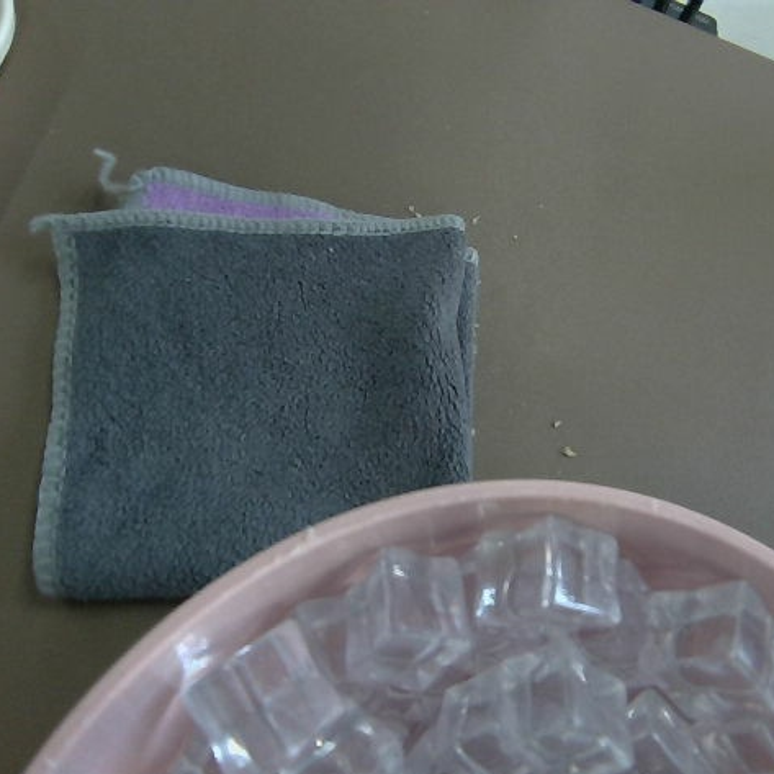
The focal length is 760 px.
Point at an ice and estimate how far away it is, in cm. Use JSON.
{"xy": [717, 653], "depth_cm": 16.6}
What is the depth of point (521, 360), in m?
0.26
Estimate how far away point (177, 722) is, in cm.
16.1
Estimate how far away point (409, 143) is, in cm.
27.4
